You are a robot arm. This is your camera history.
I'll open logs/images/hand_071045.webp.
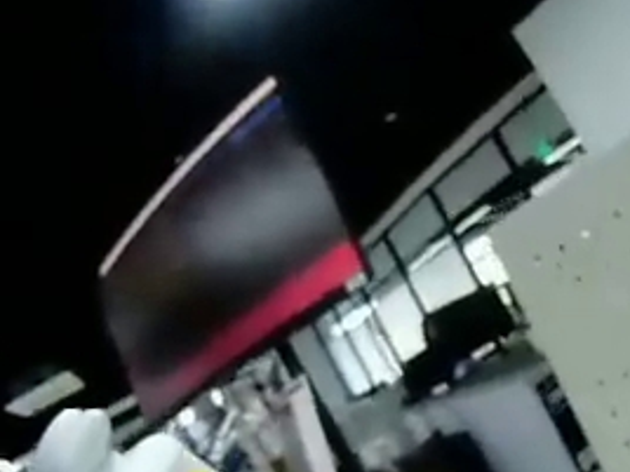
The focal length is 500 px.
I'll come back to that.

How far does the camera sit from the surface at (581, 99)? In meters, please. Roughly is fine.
2.6
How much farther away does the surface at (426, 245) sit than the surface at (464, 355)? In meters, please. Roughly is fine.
2.3
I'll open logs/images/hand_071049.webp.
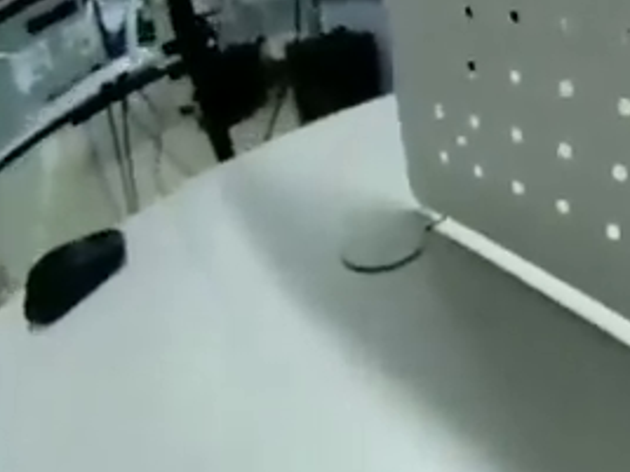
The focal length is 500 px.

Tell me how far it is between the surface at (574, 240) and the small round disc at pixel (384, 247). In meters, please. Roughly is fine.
0.1
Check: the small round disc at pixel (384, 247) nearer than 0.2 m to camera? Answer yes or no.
No.
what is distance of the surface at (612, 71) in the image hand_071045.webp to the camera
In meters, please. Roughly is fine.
2.4
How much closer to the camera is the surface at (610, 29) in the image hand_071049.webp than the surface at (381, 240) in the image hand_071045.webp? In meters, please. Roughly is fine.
5.6
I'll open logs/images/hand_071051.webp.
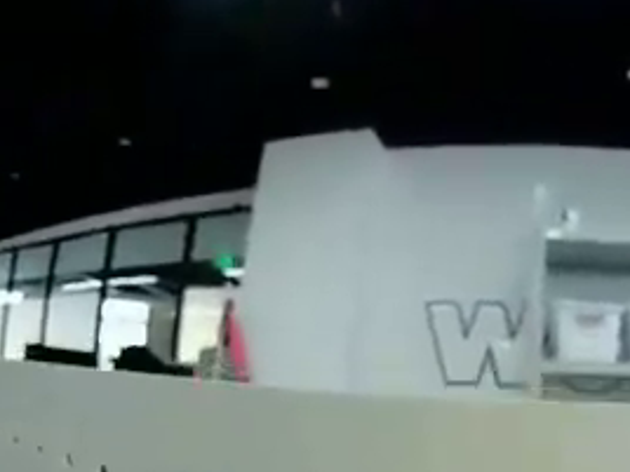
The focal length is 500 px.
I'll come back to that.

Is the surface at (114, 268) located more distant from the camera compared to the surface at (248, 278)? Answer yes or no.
Yes.
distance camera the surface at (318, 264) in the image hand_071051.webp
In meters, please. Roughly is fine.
2.8
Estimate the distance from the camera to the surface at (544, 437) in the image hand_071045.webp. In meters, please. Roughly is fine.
2.1
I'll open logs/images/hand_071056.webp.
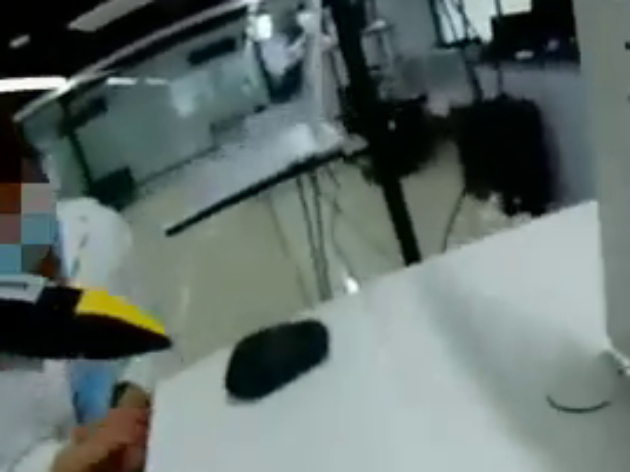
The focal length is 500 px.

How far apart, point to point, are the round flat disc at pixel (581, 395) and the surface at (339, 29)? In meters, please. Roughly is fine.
0.7
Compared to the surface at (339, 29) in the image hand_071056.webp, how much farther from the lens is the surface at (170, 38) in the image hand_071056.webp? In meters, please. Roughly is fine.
4.6
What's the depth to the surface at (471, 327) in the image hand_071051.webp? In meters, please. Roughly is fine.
2.5
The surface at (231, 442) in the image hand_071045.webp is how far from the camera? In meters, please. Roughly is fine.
4.4
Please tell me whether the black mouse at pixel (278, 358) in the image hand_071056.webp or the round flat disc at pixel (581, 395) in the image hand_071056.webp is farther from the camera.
black mouse
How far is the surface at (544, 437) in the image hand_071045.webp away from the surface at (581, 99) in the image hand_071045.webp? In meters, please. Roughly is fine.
1.9
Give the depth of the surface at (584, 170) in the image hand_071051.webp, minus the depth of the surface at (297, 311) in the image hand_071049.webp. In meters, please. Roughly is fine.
2.3
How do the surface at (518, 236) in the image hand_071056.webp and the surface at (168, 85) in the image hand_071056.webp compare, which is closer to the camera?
surface at (518, 236) in the image hand_071056.webp
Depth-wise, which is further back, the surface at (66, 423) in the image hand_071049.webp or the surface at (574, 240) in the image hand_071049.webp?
surface at (66, 423) in the image hand_071049.webp
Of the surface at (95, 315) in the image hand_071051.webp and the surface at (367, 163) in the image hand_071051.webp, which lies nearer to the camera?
surface at (367, 163) in the image hand_071051.webp
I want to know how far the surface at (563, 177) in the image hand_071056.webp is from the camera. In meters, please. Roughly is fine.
2.3
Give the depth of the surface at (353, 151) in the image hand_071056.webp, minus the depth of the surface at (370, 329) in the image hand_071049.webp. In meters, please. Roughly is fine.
0.5
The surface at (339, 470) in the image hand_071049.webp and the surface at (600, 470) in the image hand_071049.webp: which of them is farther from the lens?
surface at (339, 470) in the image hand_071049.webp
